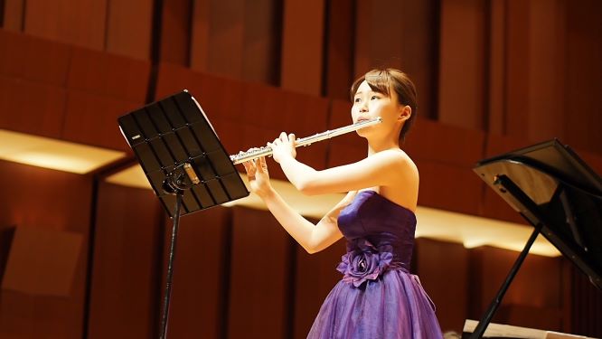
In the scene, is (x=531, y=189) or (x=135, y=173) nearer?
(x=531, y=189)

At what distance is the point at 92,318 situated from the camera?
1030cm

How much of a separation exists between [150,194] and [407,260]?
18.2 ft

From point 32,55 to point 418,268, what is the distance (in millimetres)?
3996

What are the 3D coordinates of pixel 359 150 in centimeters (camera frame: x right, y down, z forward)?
(34, -11, 1095)

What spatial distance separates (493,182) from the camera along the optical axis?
647 centimetres

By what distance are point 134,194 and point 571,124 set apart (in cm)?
470

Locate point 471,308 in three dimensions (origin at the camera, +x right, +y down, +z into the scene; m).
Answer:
(1.15, 0.94, 12.84)

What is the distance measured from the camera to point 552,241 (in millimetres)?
6574

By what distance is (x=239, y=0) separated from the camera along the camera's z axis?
12.3 m

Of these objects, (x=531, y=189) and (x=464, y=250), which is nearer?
(x=531, y=189)

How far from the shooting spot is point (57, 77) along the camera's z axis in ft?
31.1

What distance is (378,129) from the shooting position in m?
5.69

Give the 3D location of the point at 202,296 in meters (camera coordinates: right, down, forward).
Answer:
(-0.57, 0.74, 11.05)

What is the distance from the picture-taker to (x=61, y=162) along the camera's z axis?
33.5 feet

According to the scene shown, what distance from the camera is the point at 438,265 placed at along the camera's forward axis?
12766 mm

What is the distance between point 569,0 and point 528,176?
29.5ft

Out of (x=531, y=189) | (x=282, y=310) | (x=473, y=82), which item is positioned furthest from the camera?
(x=473, y=82)

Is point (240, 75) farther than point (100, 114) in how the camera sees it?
Yes

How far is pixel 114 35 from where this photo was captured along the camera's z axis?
1098 cm

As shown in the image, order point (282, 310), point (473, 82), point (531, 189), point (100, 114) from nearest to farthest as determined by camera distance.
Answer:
point (531, 189)
point (100, 114)
point (282, 310)
point (473, 82)

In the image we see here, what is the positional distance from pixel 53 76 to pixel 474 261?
4568 millimetres

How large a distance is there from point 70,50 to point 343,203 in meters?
3.90
